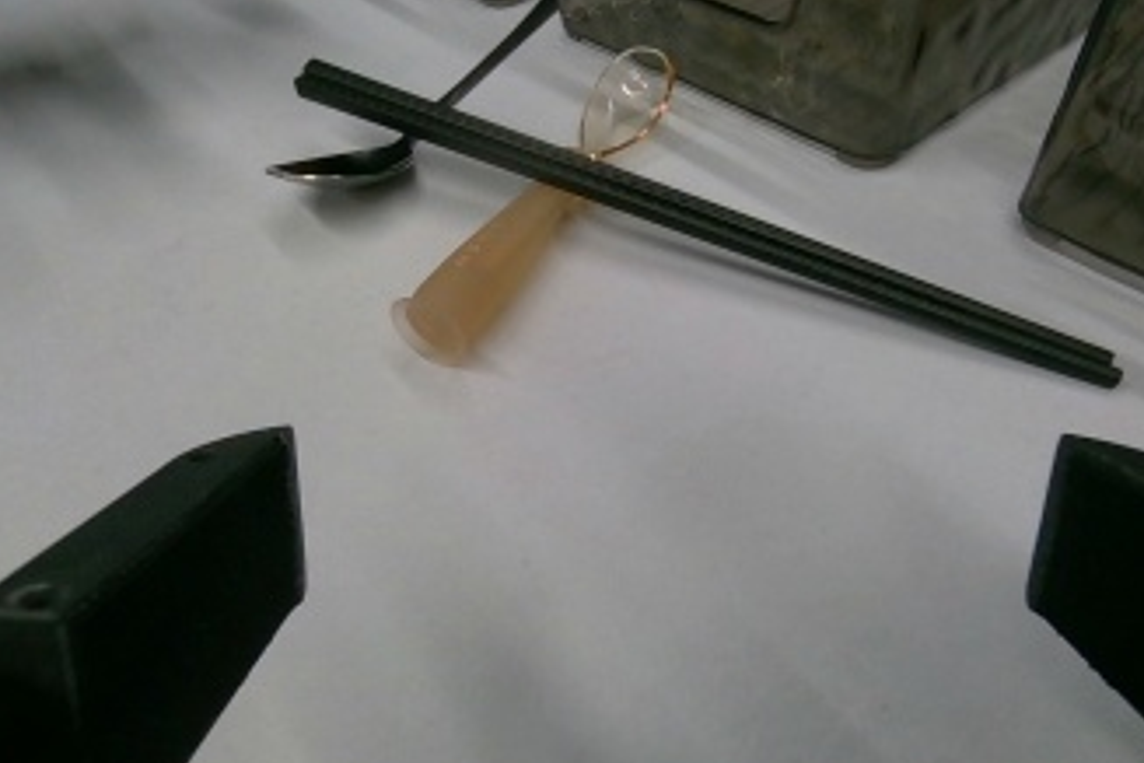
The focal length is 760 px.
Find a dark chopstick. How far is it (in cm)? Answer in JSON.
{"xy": [327, 85], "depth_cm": 23.1}
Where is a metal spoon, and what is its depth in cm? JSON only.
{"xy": [369, 166], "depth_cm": 23.2}
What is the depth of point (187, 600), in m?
0.065
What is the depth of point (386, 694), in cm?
13.6
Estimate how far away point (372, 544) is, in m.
0.157
